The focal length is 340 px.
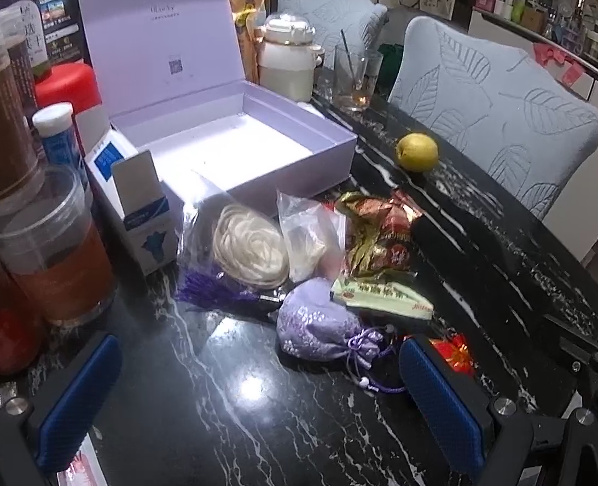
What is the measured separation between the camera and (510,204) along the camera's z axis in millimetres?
437

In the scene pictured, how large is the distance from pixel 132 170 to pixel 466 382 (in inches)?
8.62

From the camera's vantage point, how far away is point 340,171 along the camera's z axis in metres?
0.39

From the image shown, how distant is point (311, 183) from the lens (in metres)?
0.36

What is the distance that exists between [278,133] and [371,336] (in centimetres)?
33.3

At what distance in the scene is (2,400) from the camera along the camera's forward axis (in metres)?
0.16

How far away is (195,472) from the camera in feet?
0.56

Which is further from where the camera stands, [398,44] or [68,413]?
[398,44]

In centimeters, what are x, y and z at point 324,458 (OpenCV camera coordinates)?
(2.1, 14.3, 19.1)

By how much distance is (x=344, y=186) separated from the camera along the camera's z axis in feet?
1.31

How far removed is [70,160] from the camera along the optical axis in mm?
207

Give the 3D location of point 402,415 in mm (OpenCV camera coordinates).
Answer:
(80, 127, 218)

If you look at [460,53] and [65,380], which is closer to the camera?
[65,380]

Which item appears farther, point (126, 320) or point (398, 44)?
point (398, 44)

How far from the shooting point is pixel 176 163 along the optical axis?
1.278 ft

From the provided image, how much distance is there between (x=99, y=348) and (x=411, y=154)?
0.42 metres

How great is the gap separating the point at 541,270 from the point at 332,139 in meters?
0.32

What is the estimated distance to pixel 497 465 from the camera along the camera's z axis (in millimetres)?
49

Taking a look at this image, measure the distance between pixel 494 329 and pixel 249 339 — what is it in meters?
0.23

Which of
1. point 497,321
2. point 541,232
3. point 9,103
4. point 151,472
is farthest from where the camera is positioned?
point 541,232

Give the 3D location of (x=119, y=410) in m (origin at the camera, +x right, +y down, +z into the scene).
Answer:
(-0.122, 0.119, 0.189)

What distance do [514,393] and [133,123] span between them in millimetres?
523

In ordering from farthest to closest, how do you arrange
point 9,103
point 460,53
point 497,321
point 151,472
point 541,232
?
point 460,53 > point 541,232 > point 497,321 > point 151,472 > point 9,103
